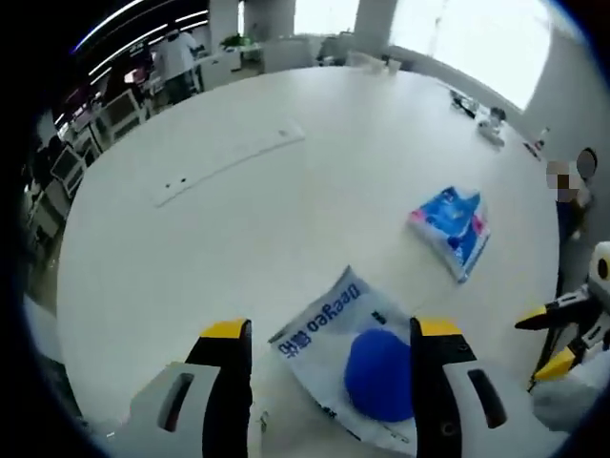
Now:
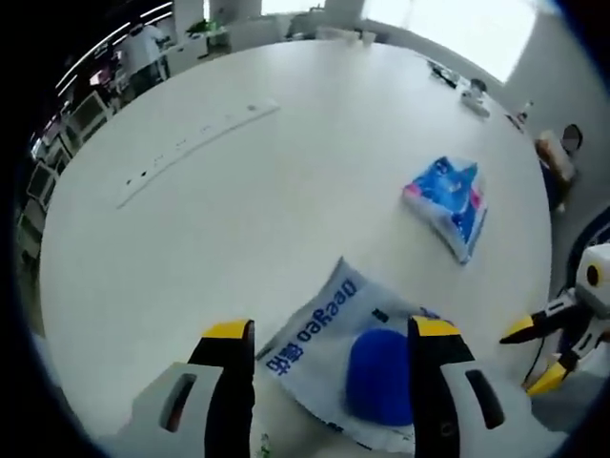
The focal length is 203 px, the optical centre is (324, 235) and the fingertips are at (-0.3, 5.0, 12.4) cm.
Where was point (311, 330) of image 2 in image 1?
[319, 322]
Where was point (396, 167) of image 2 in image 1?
[408, 194]
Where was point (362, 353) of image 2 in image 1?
[361, 350]
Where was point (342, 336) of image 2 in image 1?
[344, 332]
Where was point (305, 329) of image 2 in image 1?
[314, 320]
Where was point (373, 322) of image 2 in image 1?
[372, 323]
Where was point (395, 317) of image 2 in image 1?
[392, 321]
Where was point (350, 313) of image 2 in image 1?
[352, 312]
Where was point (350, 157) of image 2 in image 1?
[366, 185]
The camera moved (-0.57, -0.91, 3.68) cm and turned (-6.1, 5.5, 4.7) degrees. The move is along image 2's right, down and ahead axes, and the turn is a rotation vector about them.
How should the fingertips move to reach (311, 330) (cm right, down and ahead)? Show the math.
Match in image 1: (319, 322)
Lens distortion: small
Without the rotation = (319, 322) rotated by (6.1, -5.5, -4.7) degrees = (306, 299)
Shift in y = 299 - 330 = -31 px
Pixels from centre = 299 - 235 = 64 px
Depth = (focal length · move down - pixels from centre · move ahead) / shift = (203 · (-0.91) - 64 · 3.68) / (-31) = (-184.73 - 235.52) / (-31) = -420.25 / (-31) = 13.6 cm
Right of the camera ≈ -0.9 cm
Down from the camera ≈ 6.9 cm
From the fingertips = (right, down, depth) - fingertips = (-0.9, 6.9, 13.6) - (-0.3, 5.0, 12.4) = (-0.6, 1.9, 1.2) cm
Between the fingers? no
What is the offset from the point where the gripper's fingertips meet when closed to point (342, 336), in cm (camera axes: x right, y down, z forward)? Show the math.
Match in image 1: (344, 332)
Lens distortion: small
Without the rotation = (344, 332) rotated by (6.1, -5.5, -4.7) degrees = (331, 305)
Shift in y = 305 - 336 = -31 px
Pixels from centre = 305 - 235 = 70 px
Depth = (focal length · move down - pixels from centre · move ahead) / shift = (203 · (-0.91) - 70 · 3.68) / (-31) = (-184.73 - 257.6) / (-31) = -442.33 / (-31) = 14.3 cm
Right of the camera ≈ 1.4 cm
Down from the camera ≈ 7.8 cm
From the fingertips = (right, down, depth) - fingertips = (1.4, 7.8, 14.3) - (-0.3, 5.0, 12.4) = (1.7, 2.8, 1.9) cm
Between the fingers? no
